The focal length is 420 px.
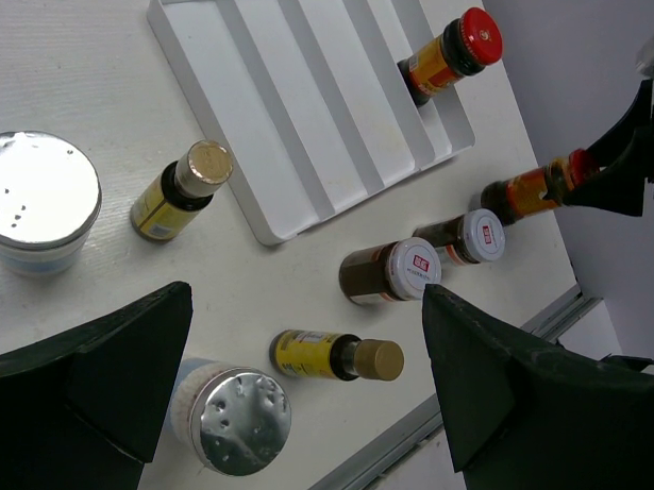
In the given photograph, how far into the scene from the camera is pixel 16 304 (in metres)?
0.301

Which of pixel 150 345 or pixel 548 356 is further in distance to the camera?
pixel 150 345

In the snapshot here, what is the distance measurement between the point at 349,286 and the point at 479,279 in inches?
9.70

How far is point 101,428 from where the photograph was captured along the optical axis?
0.294ft

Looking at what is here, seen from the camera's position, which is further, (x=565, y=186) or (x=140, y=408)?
(x=565, y=186)

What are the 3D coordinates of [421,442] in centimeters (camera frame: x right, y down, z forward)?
(11.1, 23.3, 49.1)

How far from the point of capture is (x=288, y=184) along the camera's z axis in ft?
1.466

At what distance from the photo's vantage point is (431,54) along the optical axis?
1.615 feet

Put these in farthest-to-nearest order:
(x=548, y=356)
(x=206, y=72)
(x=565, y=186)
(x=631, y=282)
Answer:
(x=631, y=282) > (x=565, y=186) > (x=206, y=72) > (x=548, y=356)

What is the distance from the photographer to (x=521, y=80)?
2.591 ft

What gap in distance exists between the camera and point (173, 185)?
271 millimetres

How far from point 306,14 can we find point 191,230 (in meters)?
0.307

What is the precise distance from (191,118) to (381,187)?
223 mm

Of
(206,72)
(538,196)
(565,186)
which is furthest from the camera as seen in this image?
(538,196)

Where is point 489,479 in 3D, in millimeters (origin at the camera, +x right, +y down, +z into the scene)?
(35, 50, 89)

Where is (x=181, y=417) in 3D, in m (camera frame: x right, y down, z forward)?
(-0.085, 0.101, 0.241)

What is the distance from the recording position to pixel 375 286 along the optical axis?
16.55 inches

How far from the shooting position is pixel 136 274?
351 mm

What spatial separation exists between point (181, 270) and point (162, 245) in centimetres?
2.8

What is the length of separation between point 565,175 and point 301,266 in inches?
13.19

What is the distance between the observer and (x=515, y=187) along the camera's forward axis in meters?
0.566

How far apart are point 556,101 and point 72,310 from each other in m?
0.816
